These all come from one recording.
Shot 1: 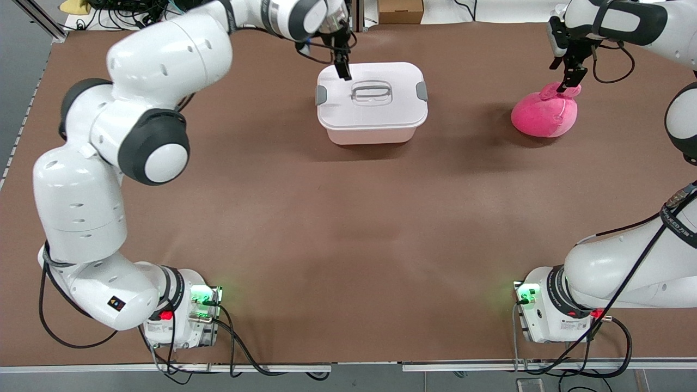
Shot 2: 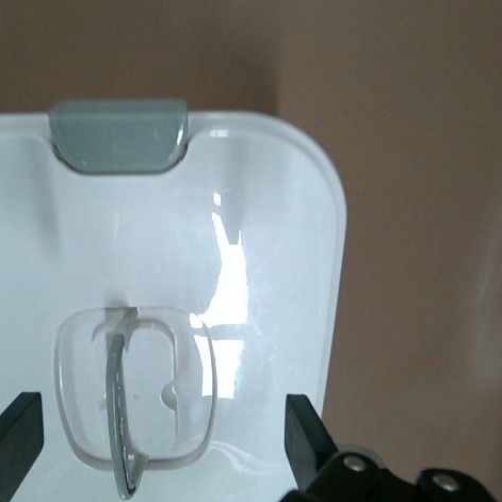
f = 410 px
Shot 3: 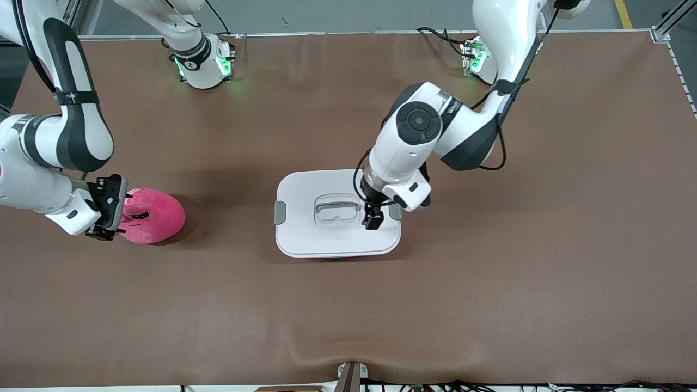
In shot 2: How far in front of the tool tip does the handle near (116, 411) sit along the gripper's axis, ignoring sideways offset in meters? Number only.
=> 0.063
